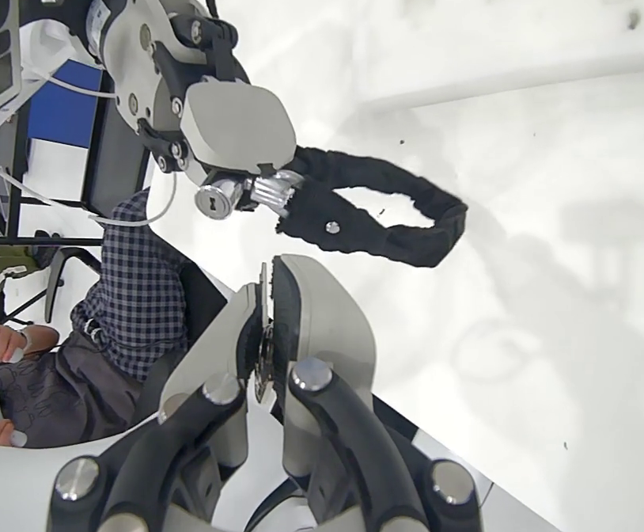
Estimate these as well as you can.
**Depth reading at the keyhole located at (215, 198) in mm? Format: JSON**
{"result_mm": 166}

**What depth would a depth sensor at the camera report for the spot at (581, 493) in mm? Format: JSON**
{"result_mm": 369}

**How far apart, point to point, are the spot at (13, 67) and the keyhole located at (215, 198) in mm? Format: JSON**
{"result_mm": 114}

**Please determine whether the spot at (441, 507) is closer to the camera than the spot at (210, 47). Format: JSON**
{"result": true}

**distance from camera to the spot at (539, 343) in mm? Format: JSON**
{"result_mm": 392}

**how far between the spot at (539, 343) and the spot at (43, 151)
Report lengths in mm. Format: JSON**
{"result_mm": 2881}

